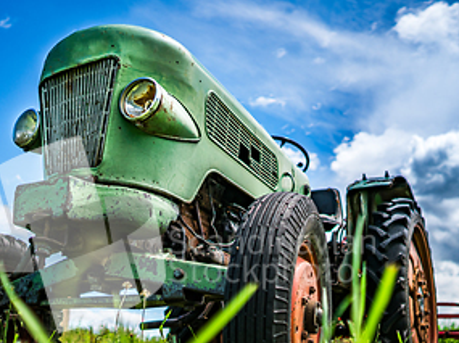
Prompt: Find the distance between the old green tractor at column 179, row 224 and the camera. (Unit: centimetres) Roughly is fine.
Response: 246cm

